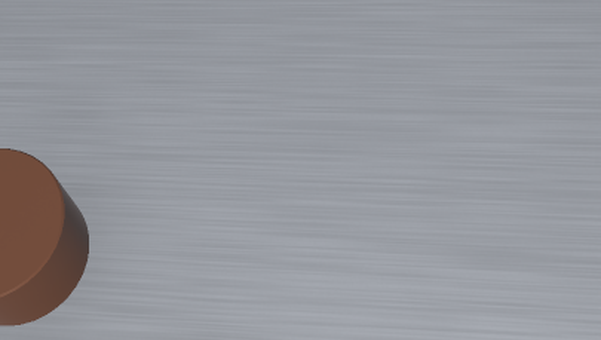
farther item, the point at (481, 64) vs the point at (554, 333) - The point at (481, 64)
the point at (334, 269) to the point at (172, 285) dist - 0.043 m
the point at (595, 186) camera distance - 0.214 m
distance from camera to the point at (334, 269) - 0.205 m
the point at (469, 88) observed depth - 0.226 m
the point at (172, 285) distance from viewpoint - 0.203 m
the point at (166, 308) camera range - 0.201 m
